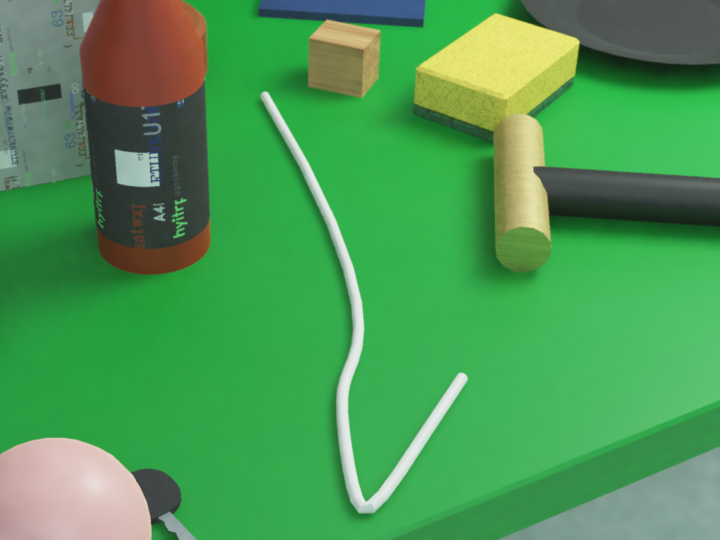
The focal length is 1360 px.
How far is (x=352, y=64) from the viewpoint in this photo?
2.591 ft

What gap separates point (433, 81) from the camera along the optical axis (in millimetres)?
765

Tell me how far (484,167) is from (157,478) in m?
0.29

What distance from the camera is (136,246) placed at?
0.64 meters

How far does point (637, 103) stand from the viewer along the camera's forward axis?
806mm

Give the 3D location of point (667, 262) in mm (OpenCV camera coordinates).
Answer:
(152, -4, 674)

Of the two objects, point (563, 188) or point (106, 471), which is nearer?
point (106, 471)

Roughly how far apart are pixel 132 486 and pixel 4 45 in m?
0.28

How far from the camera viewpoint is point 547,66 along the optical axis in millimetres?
776

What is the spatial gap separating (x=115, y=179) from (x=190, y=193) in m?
0.04

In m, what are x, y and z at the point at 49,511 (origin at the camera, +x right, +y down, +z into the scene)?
(-0.100, 0.078, 0.439)

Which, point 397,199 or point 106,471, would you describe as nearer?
point 106,471

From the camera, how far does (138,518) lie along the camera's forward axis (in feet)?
1.51

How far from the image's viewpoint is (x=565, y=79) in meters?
0.81

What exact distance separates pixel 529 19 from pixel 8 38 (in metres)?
0.37

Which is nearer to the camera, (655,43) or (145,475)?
(145,475)

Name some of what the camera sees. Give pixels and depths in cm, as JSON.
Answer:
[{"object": "block", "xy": [343, 58], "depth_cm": 79.0}]

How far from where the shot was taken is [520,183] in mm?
679
